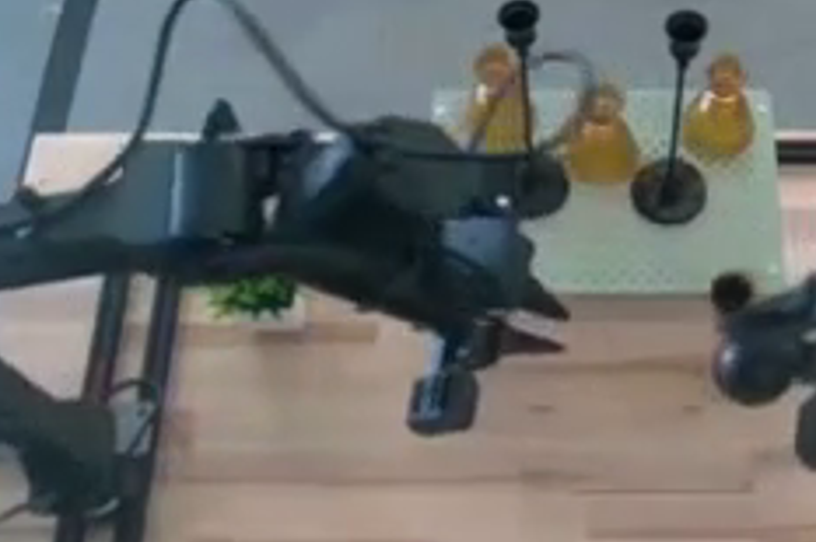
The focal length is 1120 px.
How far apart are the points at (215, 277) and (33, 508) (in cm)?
44.6
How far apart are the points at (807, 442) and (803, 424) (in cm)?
1.2
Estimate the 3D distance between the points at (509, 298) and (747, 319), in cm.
23.1
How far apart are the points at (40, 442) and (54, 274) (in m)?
0.28
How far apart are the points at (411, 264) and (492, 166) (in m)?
0.10
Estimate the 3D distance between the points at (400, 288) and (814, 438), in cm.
29.1
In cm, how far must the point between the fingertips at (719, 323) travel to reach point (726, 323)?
1.0
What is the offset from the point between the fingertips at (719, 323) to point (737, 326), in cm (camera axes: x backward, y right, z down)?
1.5, 1.1, 0.2
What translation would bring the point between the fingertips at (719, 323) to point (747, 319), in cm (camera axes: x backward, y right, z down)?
1.2, 1.9, -0.3
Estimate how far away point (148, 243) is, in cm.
59.5
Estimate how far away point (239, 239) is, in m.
0.61
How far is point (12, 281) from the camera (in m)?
0.63
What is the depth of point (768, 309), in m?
0.80
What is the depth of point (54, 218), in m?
0.62
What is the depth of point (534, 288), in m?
0.75
